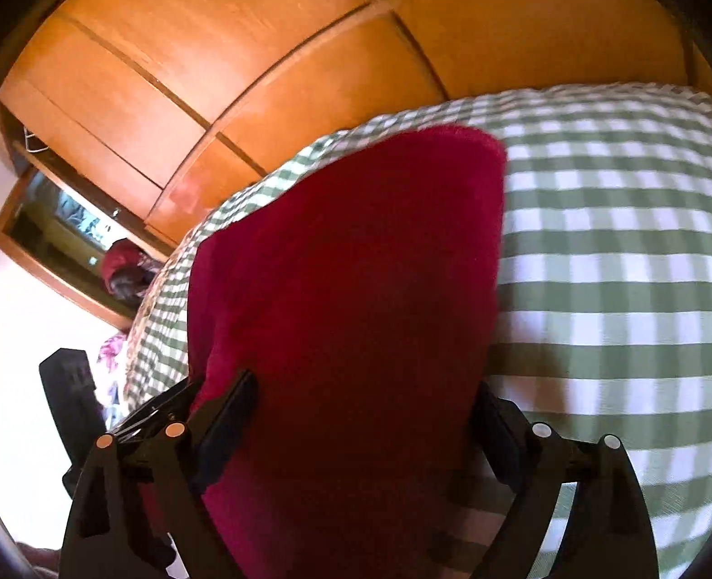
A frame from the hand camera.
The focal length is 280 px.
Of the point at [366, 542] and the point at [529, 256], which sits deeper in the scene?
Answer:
the point at [529, 256]
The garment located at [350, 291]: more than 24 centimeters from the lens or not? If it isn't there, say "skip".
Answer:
no
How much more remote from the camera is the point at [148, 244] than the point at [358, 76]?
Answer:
~109.7 centimeters
